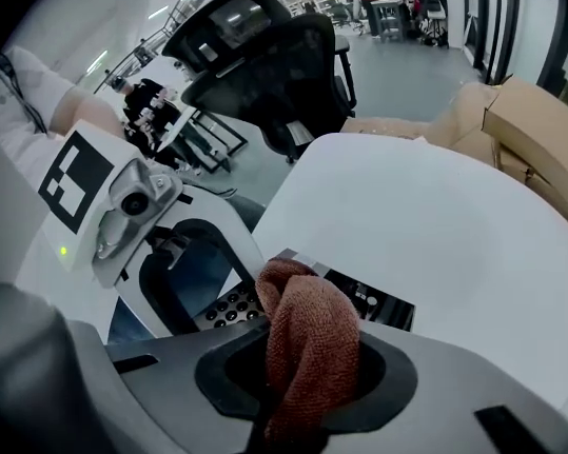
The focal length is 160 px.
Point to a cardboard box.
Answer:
(545, 139)

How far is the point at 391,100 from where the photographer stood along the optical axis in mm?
1037

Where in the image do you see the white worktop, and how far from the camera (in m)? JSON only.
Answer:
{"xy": [439, 222], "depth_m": 0.131}

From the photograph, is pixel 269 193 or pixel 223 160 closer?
pixel 269 193

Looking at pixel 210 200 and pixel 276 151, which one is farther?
pixel 276 151

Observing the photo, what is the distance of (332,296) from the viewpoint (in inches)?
2.89

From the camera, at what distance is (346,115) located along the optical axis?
620 millimetres

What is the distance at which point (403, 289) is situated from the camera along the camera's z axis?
133 mm

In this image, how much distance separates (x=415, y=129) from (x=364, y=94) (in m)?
1.297

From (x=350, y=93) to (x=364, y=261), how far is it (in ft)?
3.341

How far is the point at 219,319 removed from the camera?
0.116 meters

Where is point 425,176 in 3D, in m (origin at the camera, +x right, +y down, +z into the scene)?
(0.179, -0.069, 0.154)

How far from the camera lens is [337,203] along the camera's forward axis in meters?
0.207

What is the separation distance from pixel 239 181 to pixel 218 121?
807 mm

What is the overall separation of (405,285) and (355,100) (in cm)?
104.7

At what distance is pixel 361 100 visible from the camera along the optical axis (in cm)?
119.5

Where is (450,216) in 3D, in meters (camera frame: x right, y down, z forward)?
(0.190, -0.016, 0.125)

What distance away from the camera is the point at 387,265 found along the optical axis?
0.150m

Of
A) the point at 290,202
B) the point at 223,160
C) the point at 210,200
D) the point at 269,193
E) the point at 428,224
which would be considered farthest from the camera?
the point at 223,160

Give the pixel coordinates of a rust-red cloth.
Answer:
[307,328]
